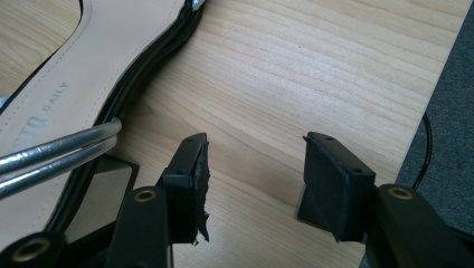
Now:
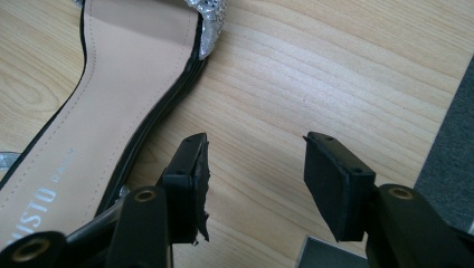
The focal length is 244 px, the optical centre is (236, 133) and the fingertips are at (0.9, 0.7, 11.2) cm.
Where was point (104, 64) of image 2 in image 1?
[99, 14]
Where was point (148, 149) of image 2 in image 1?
[143, 100]
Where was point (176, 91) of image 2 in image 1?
[169, 36]
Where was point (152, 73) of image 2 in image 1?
[145, 20]
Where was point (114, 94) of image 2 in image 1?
[107, 39]
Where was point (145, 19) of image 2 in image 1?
out of view
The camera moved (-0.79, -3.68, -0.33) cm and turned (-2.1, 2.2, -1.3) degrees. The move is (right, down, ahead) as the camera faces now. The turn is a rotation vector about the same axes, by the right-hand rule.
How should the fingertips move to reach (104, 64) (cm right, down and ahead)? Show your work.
In image 1: (99, 14)
Lens distortion: small
Without the rotation = (99, 14) rotated by (2.1, -2.2, 1.3) degrees = (87, -4)
Disparity in y = -4 - 64 = -68 px
Pixels from centre = -4 - 133 = -137 px
Depth = (focal length · move down - pixels from centre · move ahead) / disparity = (244 · (-3.68) - (-137) · (-0.33)) / (-68) = (-897.92 - 45.21) / (-68) = -943.13 / (-68) = 13.9 cm
Right of the camera = (x - centre x) · depth / focal length = (104 - 236) · 13.9 / 244 = -7.5 cm
Down from the camera = (y - centre y) · depth / focal length = (64 - 133) · 13.9 / 244 = -3.9 cm
From the fingertips = (right, down, depth) - fingertips = (-7.5, -3.9, 13.9) - (0.9, 0.7, 11.2) = (-8.4, -4.6, 2.7) cm
Would the fingertips close on that exact spot? no
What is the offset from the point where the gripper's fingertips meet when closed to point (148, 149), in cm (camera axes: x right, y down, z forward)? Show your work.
In image 1: (143, 100)
Lens distortion: small
Without the rotation = (143, 100) rotated by (2.1, -2.2, 1.3) degrees = (132, 88)
Disparity in y = 88 - 149 = -61 px
Pixels from centre = 88 - 133 = -45 px
Depth = (focal length · move down - pixels from centre · move ahead) / disparity = (244 · (-3.68) - (-45) · (-0.33)) / (-61) = (-897.92 - 14.85) / (-61) = -912.77 / (-61) = 15.0 cm
Right of the camera = (x - centre x) · depth / focal length = (148 - 236) · 15.0 / 244 = -5.4 cm
Down from the camera = (y - centre y) · depth / focal length = (149 - 133) · 15.0 / 244 = 1.0 cm
From the fingertips = (right, down, depth) - fingertips = (-5.4, 1.0, 15.0) - (0.9, 0.7, 11.2) = (-6.3, 0.3, 3.8) cm
Would the fingertips close on that exact spot? no
